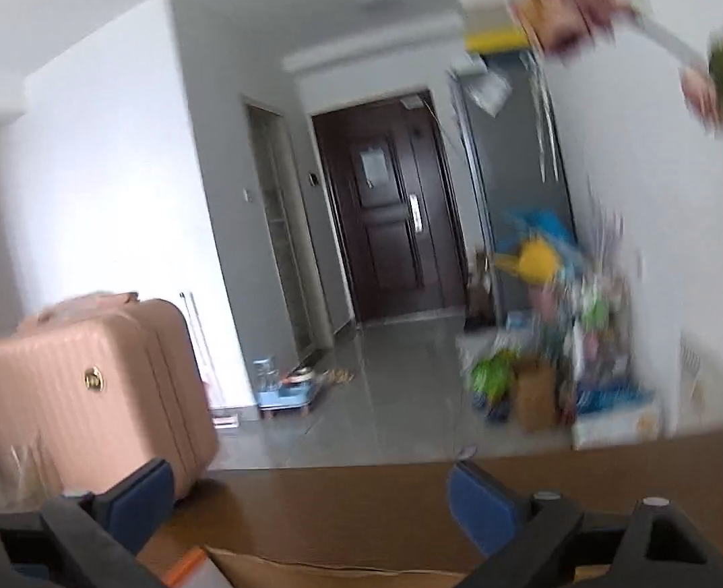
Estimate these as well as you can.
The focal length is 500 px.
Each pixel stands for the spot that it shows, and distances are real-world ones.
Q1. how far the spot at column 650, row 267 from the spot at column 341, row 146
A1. Approximately 366 cm.

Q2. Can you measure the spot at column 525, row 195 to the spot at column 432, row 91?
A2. approx 207 cm

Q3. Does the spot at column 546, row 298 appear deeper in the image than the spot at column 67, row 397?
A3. Yes

